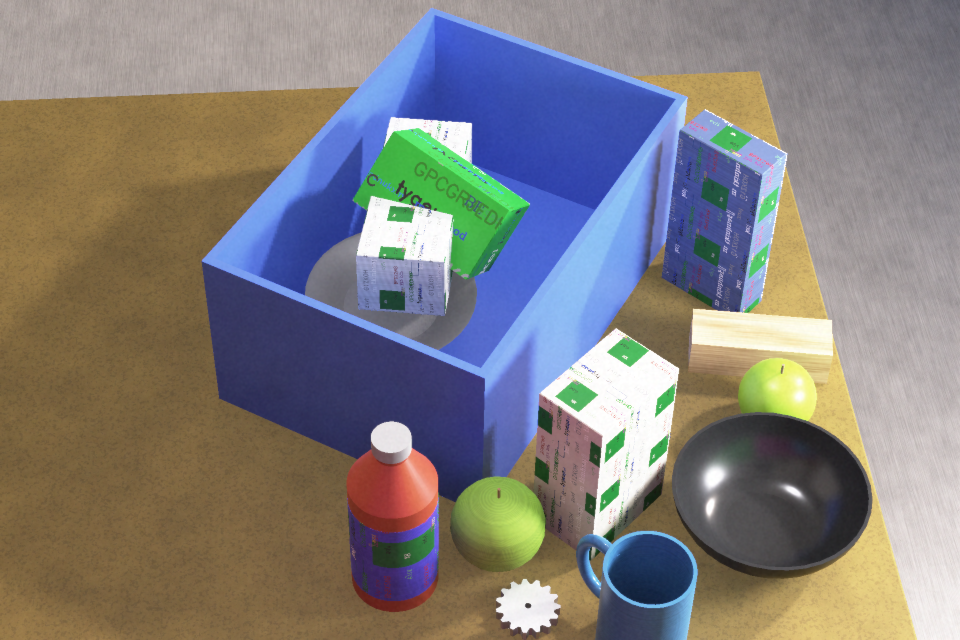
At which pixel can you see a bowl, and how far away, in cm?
(771, 494), 159.9 cm

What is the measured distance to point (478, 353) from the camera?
1704 mm

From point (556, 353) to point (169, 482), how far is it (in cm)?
34.3

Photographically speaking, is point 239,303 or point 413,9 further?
point 413,9

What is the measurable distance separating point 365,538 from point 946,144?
165.3 centimetres

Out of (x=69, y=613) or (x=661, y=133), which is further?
(x=661, y=133)

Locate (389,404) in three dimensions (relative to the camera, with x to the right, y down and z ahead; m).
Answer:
(-0.073, 0.068, 1.546)

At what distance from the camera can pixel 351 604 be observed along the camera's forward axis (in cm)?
152.2

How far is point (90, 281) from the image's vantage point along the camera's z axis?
176.2cm

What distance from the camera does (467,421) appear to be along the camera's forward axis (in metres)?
1.51

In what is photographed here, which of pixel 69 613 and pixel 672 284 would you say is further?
pixel 672 284

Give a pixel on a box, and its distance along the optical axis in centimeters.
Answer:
[722,213], 166.6 centimeters

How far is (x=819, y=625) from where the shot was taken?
1.51 metres

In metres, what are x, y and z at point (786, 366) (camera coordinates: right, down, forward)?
(0.260, 0.040, 1.622)

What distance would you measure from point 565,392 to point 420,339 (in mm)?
203

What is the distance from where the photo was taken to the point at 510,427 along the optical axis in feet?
5.15

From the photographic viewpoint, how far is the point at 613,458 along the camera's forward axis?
4.845 feet

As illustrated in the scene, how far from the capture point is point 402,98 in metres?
1.77

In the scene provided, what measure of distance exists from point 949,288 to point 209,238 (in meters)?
1.24
